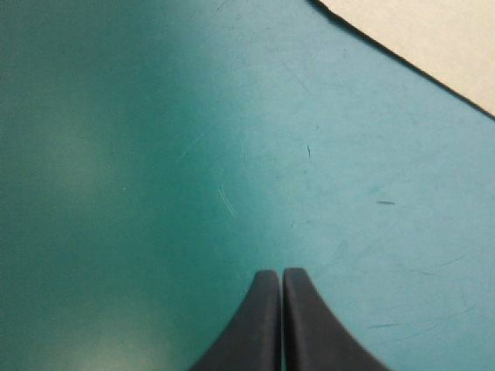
Is the gap between the fingertips and the point at pixel (472, 51) smaller than 50 centimeters?
yes
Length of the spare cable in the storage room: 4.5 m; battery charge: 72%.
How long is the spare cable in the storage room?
The spare cable in the storage room is 4.5 m long.
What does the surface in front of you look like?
A scuffed, blue-green flat surface
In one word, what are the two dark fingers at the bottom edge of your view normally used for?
Gripping
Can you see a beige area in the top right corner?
Yes, there is one.
